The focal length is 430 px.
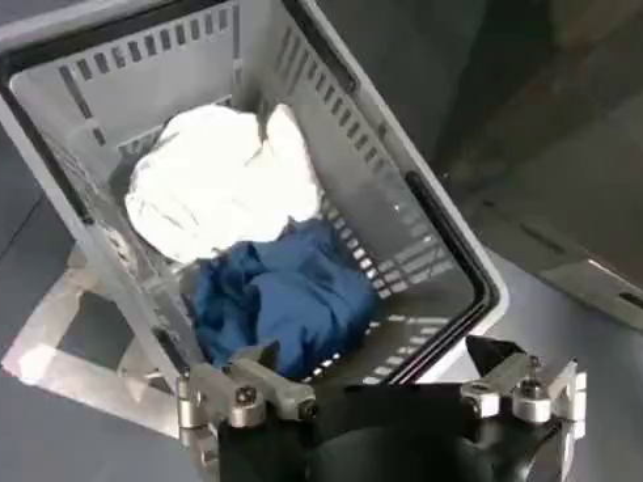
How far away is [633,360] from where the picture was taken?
70.3cm

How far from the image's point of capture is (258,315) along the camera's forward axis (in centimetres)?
46.7

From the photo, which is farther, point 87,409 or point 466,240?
point 87,409

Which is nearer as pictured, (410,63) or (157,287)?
(157,287)

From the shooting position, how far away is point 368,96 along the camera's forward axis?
43.3 centimetres

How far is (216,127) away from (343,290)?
0.834 ft

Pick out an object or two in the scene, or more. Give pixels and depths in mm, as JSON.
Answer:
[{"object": "basket", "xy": [464, 263], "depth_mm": 427}, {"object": "blue cloth", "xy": [286, 295], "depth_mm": 466}, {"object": "white cloth", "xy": [220, 177], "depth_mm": 532}]

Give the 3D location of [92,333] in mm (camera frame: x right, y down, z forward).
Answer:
(-270, 110, 533)

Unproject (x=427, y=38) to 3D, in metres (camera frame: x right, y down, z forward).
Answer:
(0.191, -0.364, 0.766)

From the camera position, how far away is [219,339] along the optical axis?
19.07 inches

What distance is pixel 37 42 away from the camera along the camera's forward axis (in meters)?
0.395

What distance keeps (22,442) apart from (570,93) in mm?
670

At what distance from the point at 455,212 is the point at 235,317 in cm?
26.4

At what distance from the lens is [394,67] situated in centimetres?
74.4

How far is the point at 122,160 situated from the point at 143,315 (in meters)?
0.297

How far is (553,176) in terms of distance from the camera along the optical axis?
0.477 meters

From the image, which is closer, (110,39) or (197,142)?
(110,39)

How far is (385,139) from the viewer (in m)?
0.440
